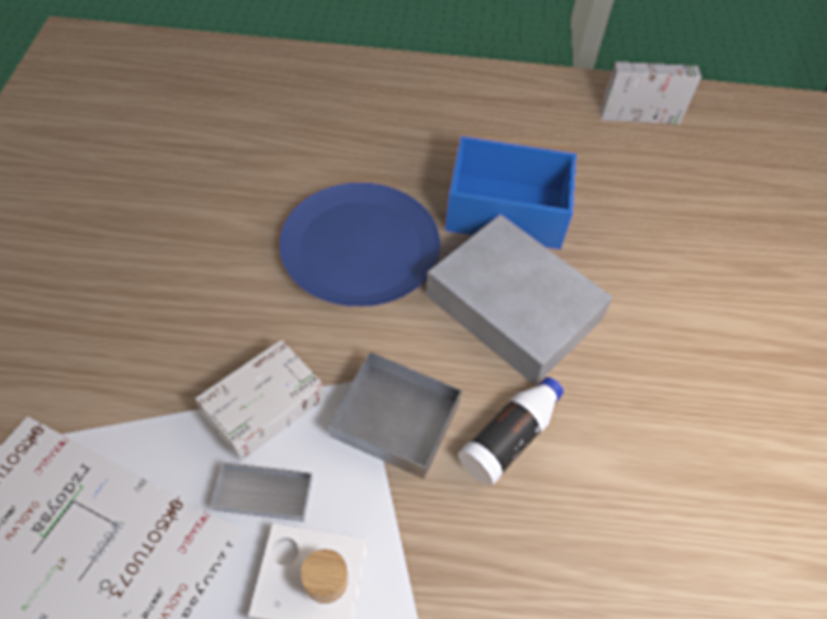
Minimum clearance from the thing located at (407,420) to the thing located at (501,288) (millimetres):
85mm
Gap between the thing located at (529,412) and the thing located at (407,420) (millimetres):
25mm
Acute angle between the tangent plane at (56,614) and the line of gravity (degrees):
90 deg
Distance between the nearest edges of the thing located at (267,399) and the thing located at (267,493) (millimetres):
9mm
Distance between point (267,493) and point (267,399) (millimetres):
104mm
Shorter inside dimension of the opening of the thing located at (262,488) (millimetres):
47mm
